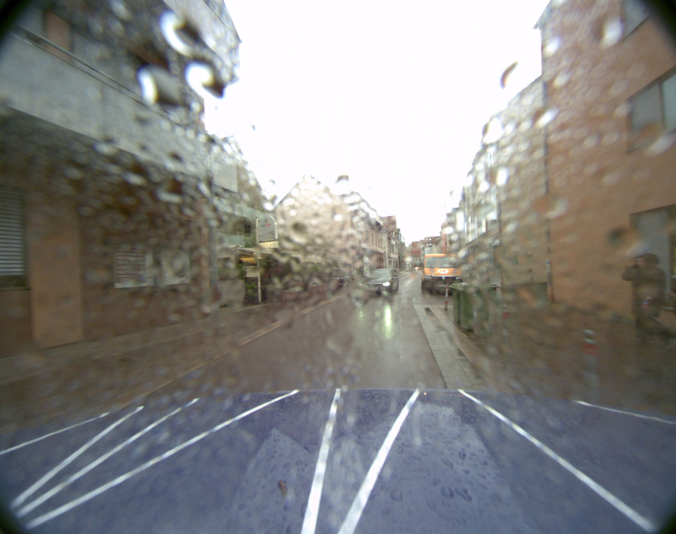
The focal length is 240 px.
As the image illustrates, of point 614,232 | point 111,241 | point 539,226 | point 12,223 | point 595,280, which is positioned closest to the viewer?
point 12,223

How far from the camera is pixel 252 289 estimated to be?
1129 centimetres

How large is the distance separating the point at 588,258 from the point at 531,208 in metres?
6.49

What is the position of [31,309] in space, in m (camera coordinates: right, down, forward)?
(-5.47, 0.71, 4.22)

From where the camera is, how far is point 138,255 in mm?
5814

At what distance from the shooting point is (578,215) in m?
7.40

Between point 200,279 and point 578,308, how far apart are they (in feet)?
38.7

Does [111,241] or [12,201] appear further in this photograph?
[111,241]

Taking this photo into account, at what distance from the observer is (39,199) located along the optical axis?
14.2ft

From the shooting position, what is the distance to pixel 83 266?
4.88 m

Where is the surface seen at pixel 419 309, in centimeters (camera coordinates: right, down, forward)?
(301, 150, 890)

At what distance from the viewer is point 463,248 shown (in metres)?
29.0

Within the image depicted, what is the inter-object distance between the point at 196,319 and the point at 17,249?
375cm

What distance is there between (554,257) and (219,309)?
13.9 meters

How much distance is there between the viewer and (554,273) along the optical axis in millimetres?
8530

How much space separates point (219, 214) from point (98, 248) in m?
15.9

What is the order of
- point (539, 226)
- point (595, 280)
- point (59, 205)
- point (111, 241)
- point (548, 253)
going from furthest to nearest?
1. point (539, 226)
2. point (548, 253)
3. point (595, 280)
4. point (111, 241)
5. point (59, 205)

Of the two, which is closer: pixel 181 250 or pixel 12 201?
pixel 12 201

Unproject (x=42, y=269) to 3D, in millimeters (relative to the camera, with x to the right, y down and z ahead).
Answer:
(-5444, -8, 4352)

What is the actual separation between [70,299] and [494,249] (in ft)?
60.8

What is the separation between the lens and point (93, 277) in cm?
501

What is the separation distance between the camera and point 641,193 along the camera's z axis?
18.4 ft

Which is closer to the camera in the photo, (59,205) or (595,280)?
(59,205)
